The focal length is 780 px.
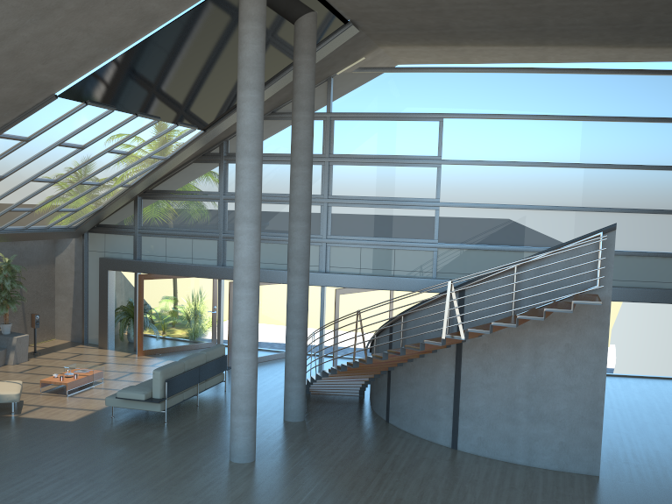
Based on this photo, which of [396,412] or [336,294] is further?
[336,294]

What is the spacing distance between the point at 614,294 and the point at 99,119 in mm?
10572

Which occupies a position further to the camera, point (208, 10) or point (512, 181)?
point (512, 181)

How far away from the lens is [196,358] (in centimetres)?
1420

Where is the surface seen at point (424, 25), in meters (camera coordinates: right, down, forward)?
(1.64, -4.18, 14.53)

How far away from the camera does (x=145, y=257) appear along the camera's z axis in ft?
62.2

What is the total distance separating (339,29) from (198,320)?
867 cm

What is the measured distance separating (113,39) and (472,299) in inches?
252

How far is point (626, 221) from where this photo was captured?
16.1 metres

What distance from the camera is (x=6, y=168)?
13.5 metres

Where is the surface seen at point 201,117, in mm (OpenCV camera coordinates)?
(-2680, -2659, 15565)

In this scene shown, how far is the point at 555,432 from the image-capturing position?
11219 millimetres

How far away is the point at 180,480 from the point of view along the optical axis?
1036cm

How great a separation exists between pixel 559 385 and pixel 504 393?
2.74 feet

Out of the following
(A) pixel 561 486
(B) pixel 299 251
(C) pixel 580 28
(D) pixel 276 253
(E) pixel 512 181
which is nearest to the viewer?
(A) pixel 561 486

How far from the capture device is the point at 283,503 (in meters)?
9.68

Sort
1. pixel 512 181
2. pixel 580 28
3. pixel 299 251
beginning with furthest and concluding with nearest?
pixel 512 181
pixel 580 28
pixel 299 251

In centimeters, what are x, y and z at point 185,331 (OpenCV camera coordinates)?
(-378, 200, 1946)

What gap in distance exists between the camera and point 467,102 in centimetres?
1643

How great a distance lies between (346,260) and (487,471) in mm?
6980

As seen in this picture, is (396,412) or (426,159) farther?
(426,159)

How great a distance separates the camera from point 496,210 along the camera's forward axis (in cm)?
1643

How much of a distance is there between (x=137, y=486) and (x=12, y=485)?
5.21 feet
